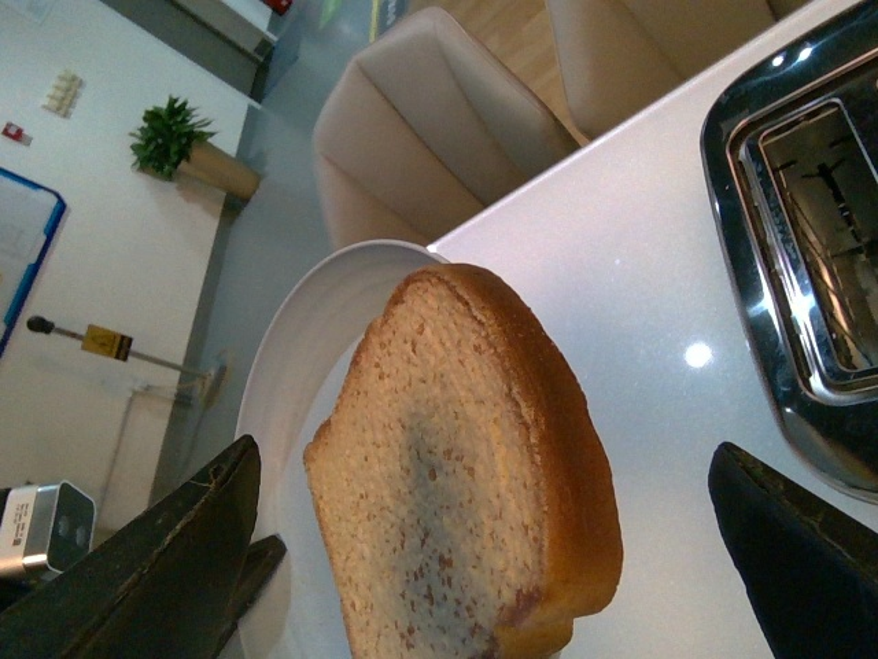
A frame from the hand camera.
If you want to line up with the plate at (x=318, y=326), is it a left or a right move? left
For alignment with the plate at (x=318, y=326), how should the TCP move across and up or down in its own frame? left 0.066 meters, down 0.057 meters
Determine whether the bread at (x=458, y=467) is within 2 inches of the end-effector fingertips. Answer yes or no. yes
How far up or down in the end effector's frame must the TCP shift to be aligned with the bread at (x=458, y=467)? down 0.022 meters
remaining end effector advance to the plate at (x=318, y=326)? 0.153 meters
